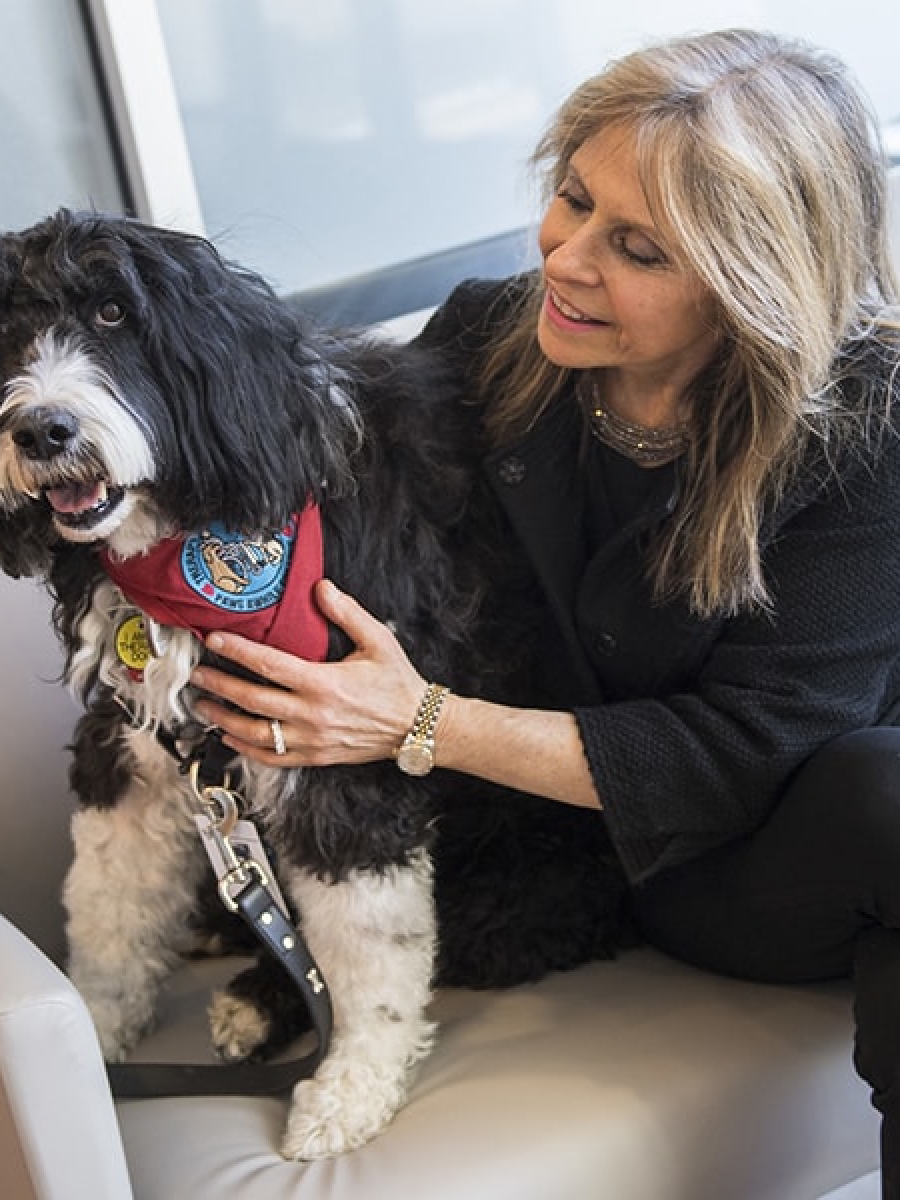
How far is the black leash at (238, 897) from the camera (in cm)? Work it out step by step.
Opposite edges: (213, 734), (150, 1099)
True size ~ 33.8 cm
Size in the image = sqrt((213 - 150)**2 + (1099 - 734)**2) = 370 px
Focal length ~ 1810 px
Depth = focal length * true size / size in the image = 1810 * 33.8 / 370 = 165.3 cm
